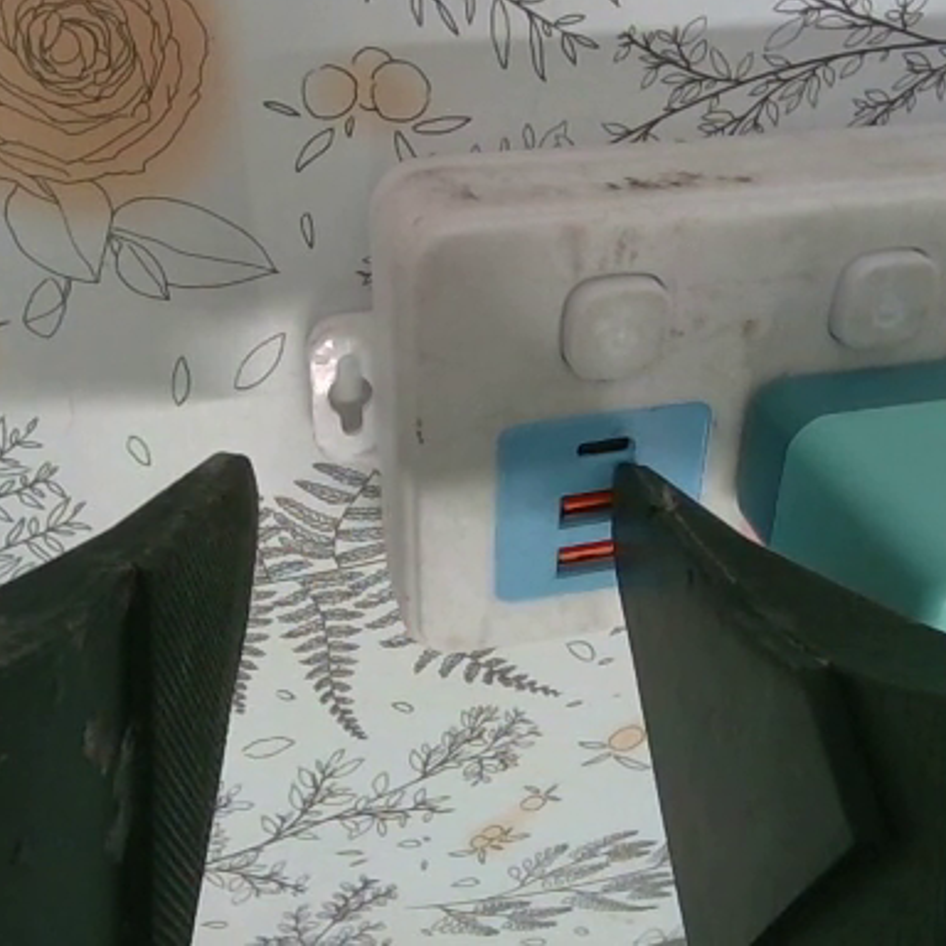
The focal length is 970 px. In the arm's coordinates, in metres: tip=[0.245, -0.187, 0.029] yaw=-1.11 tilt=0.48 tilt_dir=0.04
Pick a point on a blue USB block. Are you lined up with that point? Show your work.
Blue USB block: pixel (565, 459)
Spot straight below the gripper: (429, 478)
Offset right in the picture ≈ 0.019 m
Offset up in the picture ≈ 0.004 m
Picture right, in the arm's axes = (cos(yaw), sin(yaw)) = (cos(-1.11), sin(-1.11)) = (0.445, -0.896)
Picture up, in the arm's axes = (-sin(yaw), cos(yaw)) = (0.896, 0.445)
Move = offset right * picture right + offset up * picture up = 0.019 * (0.445, -0.896) + 0.004 * (0.896, 0.445) = (0.012, -0.015) m
Target = tip + move = (0.245, -0.187) + (0.012, -0.015) = (0.257, -0.202) m
Distance to move = sqrt(0.012^2 + (-0.015)^2) = 0.019 m
Lined up (within 0.02 m)? 0.019 < 0.02, so yes
